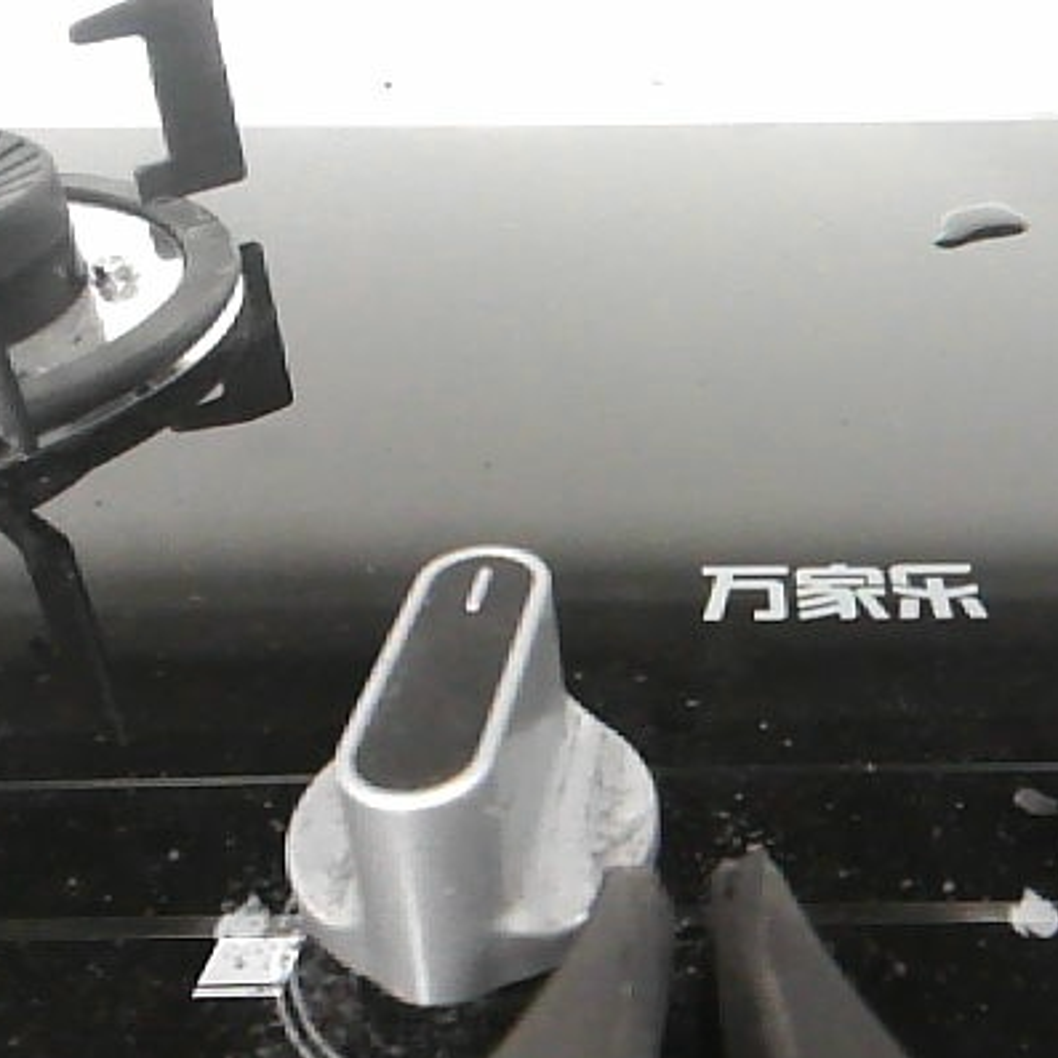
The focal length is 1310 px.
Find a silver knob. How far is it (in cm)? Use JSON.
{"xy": [467, 774], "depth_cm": 12.8}
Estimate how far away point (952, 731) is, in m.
0.193
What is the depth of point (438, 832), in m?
0.127
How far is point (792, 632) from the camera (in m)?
0.214
